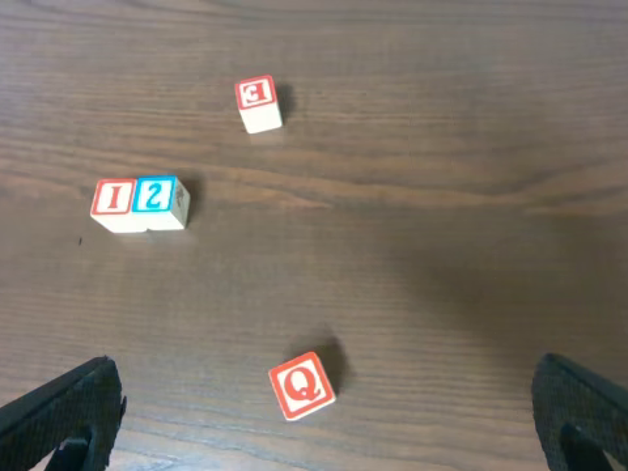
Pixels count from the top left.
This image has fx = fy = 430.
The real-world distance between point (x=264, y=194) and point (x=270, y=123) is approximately 62 mm.
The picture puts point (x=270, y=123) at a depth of 347 mm.
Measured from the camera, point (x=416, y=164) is 327 mm away.
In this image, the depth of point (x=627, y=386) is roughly 253 mm.
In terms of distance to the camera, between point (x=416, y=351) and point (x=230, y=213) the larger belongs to point (x=230, y=213).
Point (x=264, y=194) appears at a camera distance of 330 mm.
